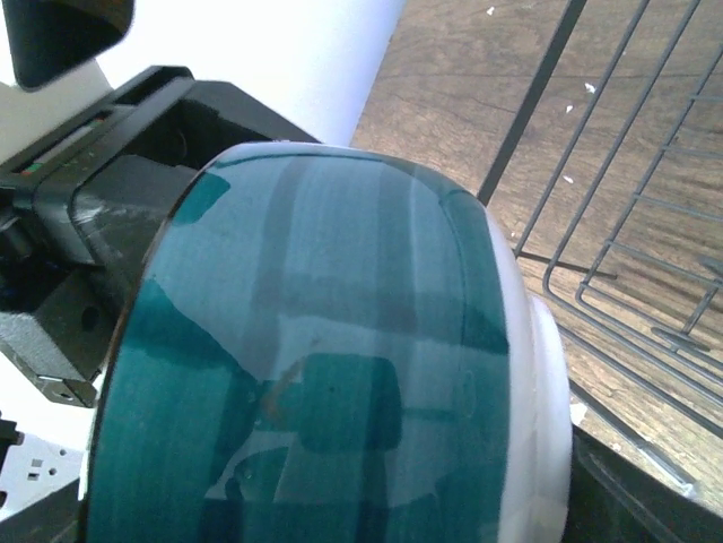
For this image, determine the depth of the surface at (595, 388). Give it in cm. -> 27.7
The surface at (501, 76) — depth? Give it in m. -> 0.418
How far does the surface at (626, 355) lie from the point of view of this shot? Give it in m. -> 0.266
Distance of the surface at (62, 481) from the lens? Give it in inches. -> 14.5
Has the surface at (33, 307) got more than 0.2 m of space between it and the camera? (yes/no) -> No
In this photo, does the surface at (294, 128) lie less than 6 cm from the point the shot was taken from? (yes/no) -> No
